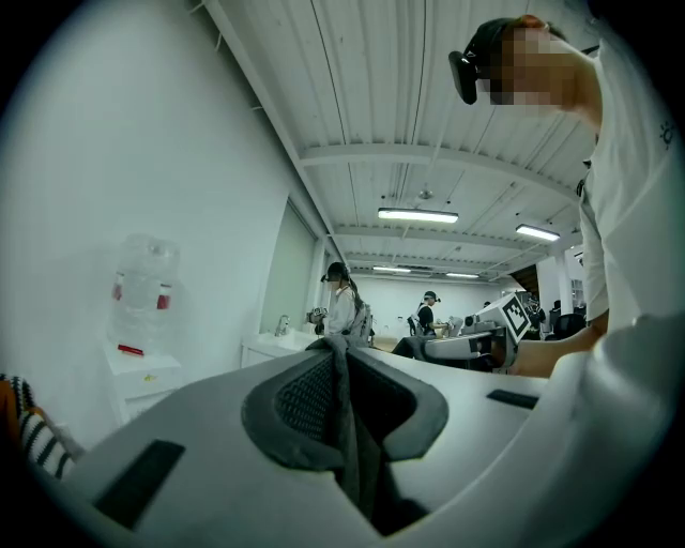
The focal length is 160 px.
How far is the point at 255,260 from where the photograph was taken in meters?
1.398

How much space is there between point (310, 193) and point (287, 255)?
95.9cm

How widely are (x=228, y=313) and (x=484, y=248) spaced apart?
4.897 meters

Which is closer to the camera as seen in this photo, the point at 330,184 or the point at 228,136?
the point at 228,136

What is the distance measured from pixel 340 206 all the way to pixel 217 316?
8.112ft

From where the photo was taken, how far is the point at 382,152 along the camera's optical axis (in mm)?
1424

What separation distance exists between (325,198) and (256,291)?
1918mm

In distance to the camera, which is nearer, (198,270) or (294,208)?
(198,270)

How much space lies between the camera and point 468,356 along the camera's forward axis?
158 mm

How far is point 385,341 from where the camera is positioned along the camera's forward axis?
10.610ft

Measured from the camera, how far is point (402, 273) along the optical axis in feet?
14.345

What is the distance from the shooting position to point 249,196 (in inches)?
48.54

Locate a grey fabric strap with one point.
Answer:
[353,450]

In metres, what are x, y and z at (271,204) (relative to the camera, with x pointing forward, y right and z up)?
(1.546, -0.694, 0.660)

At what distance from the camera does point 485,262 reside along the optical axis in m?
3.669

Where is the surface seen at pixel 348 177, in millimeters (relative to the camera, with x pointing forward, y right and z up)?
(2069, 140, 1270)

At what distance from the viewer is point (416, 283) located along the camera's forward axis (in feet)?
14.099

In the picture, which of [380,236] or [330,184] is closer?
[330,184]
